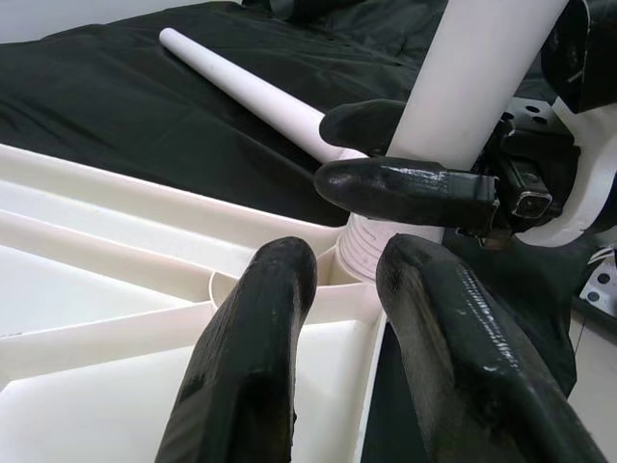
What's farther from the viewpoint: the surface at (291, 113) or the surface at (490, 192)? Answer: the surface at (291, 113)
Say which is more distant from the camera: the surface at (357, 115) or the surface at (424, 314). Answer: the surface at (357, 115)
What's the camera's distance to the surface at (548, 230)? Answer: about 0.17 m
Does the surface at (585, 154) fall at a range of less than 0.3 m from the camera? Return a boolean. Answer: true
